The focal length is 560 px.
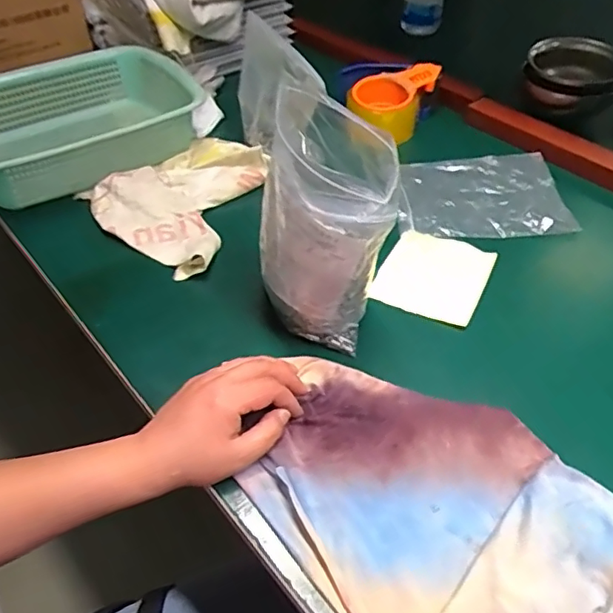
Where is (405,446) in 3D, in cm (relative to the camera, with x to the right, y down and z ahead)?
(7.8, 11.1, 44.1)

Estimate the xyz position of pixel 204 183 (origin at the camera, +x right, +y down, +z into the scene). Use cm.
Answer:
(-11.8, -14.3, 65.1)

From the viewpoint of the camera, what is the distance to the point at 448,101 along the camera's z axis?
0.77 m

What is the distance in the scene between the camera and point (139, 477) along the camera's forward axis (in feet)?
1.30

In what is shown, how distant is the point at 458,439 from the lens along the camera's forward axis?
44.4 centimetres

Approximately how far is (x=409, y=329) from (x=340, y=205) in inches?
6.54

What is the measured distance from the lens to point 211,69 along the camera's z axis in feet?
2.84

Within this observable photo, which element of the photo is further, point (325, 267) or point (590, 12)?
point (590, 12)

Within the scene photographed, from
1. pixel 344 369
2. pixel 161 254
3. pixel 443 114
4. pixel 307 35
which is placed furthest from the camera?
pixel 307 35

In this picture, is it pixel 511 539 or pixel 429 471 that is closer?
pixel 511 539

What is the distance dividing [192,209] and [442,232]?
0.28 meters

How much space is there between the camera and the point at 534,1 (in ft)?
5.72

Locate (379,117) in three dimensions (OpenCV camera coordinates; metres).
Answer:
(0.094, -0.245, 0.723)

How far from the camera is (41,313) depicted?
1582 millimetres

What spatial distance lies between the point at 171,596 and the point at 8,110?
65.1 centimetres

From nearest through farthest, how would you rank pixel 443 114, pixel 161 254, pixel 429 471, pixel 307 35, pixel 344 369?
pixel 429 471 → pixel 344 369 → pixel 161 254 → pixel 443 114 → pixel 307 35

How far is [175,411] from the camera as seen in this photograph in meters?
0.42

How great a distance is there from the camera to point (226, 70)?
884 mm

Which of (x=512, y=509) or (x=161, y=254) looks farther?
(x=161, y=254)

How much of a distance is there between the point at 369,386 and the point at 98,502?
229mm

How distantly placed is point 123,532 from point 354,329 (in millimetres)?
382

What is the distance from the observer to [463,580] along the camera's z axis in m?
0.37

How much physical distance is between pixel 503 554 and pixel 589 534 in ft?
0.20
